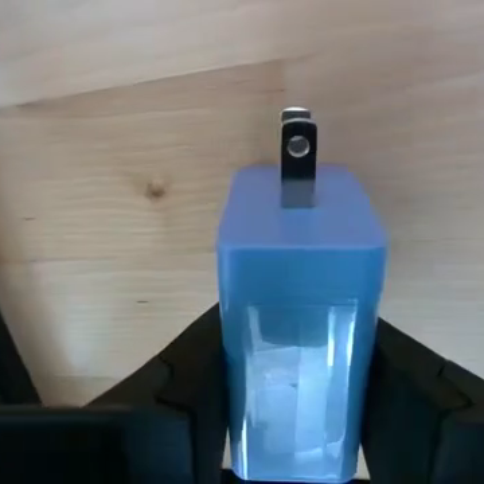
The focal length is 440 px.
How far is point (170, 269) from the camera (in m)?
0.13
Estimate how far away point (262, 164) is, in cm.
11.3
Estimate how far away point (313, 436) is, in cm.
8.4
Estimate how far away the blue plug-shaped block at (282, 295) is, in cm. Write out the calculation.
Actual size ≈ 2.7 cm
Edges: (219, 295), (379, 295)
Size in pixels = 379 - 219 = 160 px
Depth = focal length × actual size / size in pixels = 440 × 2.7 / 160 = 7.4 cm
